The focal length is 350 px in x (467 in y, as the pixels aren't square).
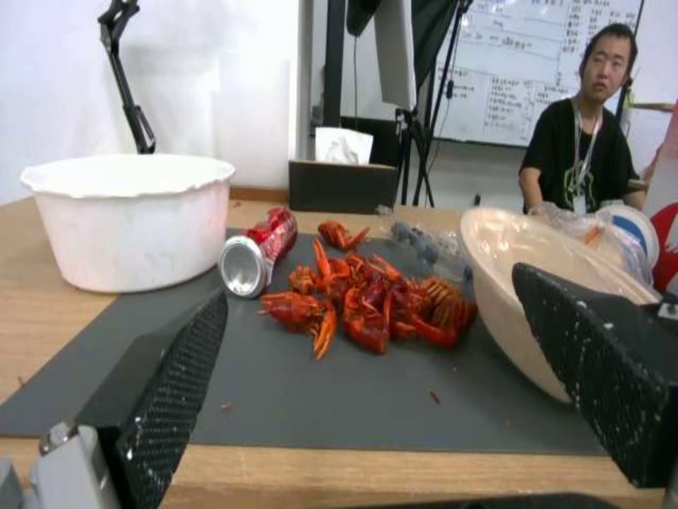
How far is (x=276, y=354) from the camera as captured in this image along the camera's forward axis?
31.2 cm

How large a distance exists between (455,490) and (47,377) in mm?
305

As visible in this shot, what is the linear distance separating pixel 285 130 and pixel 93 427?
2.404ft

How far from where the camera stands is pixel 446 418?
263mm

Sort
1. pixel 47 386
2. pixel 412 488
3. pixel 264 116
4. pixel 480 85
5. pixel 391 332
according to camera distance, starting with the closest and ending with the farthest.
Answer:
pixel 412 488 < pixel 47 386 < pixel 391 332 < pixel 264 116 < pixel 480 85

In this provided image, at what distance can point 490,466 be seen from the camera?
22.9cm

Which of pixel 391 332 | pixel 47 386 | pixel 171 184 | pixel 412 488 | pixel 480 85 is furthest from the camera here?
pixel 480 85

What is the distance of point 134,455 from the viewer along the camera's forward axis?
0.070 metres

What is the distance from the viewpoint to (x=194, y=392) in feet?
0.313

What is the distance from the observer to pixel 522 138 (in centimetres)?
254.7

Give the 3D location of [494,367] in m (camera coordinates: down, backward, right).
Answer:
(0.077, -0.322, 0.145)

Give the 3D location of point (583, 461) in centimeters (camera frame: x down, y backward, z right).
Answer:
(10.6, -23.7, 16.9)

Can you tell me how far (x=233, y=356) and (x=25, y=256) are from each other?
0.354 m

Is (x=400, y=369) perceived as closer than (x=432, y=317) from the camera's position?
Yes

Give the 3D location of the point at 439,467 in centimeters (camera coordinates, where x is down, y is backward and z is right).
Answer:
(10.3, -22.5, 6.6)

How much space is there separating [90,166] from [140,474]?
1.694ft

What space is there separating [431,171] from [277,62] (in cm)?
226.6

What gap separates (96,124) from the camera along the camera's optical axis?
0.762m

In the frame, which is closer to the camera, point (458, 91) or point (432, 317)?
point (432, 317)

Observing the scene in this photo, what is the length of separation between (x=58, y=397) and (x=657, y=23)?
3.536 meters

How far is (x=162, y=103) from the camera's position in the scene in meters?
0.765

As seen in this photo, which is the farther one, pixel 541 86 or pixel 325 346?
pixel 541 86

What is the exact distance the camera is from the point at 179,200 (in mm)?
369
